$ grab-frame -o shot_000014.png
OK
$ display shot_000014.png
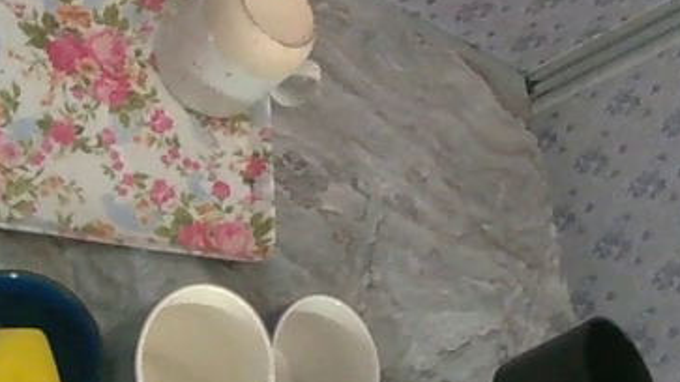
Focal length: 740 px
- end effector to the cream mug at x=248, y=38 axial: 401 mm
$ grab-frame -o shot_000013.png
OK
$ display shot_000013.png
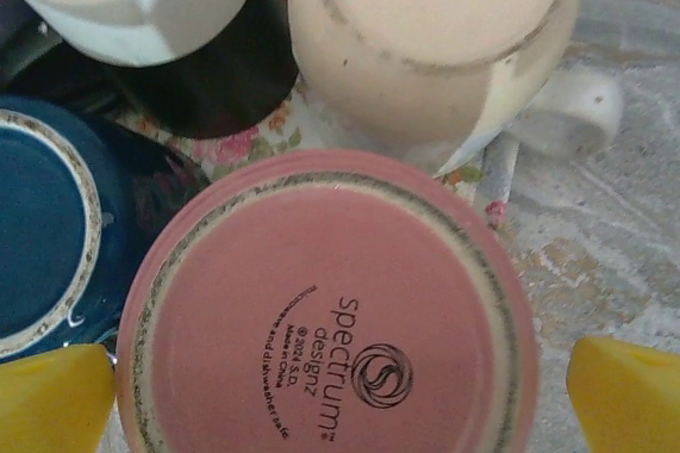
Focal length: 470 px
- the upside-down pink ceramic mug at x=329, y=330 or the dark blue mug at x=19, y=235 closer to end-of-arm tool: the upside-down pink ceramic mug
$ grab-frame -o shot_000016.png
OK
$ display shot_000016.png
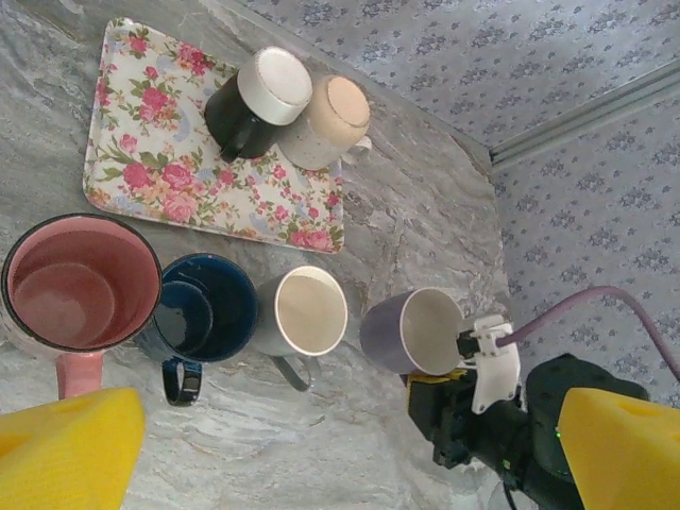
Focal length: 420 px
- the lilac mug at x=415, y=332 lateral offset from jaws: right: 70 mm
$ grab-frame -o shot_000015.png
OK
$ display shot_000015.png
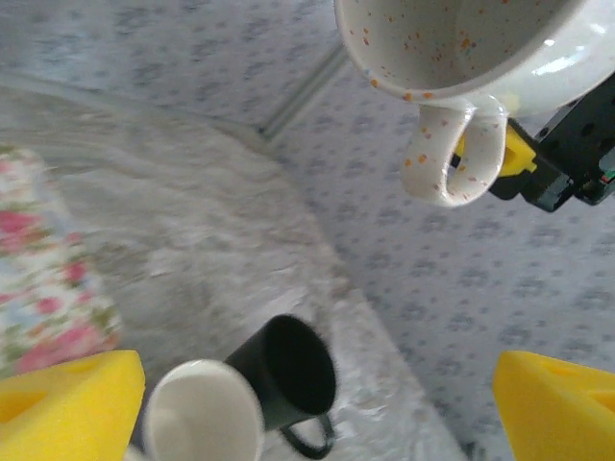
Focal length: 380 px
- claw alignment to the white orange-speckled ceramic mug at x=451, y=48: right: 62 mm and up: 73 mm
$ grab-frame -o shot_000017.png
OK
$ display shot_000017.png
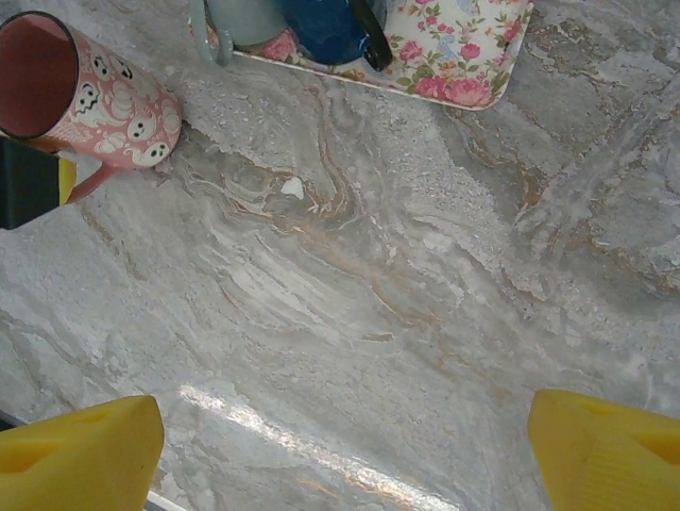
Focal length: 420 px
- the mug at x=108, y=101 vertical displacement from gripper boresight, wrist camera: up: 46 mm
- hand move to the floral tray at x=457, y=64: right: 99 mm, up: 70 mm and forward: 318 mm
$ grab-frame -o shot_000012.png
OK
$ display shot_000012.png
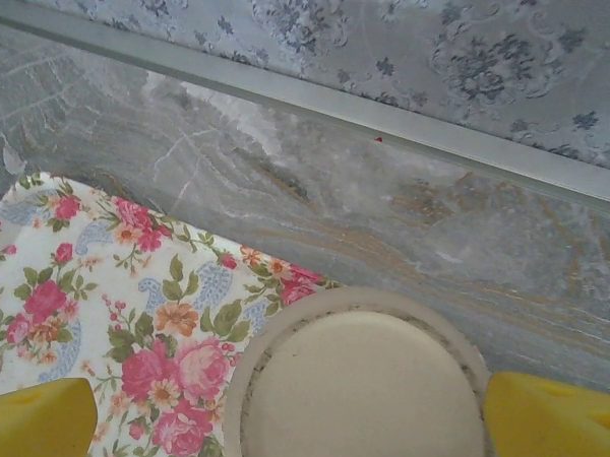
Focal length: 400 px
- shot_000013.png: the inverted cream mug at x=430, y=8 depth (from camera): 120 mm
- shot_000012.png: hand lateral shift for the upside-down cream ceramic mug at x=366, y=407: right: 21 mm
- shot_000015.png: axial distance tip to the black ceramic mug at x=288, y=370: 198 mm
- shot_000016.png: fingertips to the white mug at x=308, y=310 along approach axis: 280 mm
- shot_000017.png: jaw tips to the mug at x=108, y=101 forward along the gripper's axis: 244 mm
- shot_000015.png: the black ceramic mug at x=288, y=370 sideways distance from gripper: left: 26 mm
